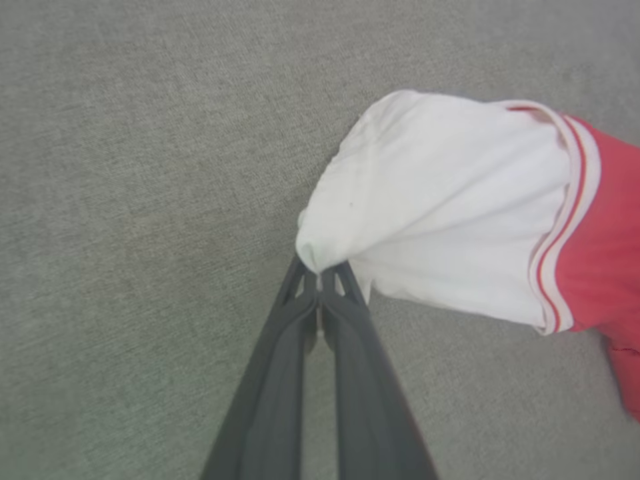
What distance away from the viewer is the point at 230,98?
0.167m

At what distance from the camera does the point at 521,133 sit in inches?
5.01

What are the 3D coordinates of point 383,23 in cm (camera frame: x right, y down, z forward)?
(4.0, -13.7, 19.9)

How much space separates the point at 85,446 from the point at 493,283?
175mm

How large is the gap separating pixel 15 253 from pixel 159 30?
0.417 ft

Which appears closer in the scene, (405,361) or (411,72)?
(405,361)

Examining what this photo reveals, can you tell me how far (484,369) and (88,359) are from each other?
184 mm

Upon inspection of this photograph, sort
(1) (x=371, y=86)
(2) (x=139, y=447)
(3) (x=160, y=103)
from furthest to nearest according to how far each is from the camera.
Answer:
(1) (x=371, y=86), (3) (x=160, y=103), (2) (x=139, y=447)

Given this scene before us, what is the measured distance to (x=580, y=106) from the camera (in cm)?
22.2

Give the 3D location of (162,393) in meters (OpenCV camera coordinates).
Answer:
(-0.064, 0.062, 0.136)

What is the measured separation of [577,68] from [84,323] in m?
0.349

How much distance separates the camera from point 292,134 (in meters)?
0.169

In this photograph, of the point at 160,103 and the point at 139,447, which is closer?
the point at 139,447

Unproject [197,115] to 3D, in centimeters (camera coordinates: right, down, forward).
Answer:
(-6.0, -6.2, 16.1)

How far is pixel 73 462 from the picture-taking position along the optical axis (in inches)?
4.94

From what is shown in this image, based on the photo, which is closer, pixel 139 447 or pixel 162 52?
pixel 139 447

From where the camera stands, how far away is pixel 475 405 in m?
0.166

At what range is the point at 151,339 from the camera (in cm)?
13.8

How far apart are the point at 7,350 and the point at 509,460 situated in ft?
0.780

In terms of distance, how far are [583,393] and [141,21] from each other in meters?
0.326

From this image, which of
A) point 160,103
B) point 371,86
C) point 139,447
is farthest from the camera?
point 371,86

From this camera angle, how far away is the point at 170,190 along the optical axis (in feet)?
0.496

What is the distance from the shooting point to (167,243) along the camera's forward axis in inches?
5.77
